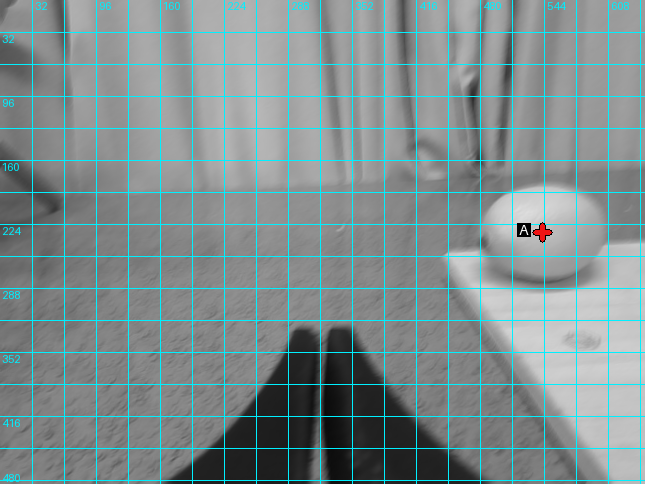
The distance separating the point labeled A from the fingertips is 0.243 m.
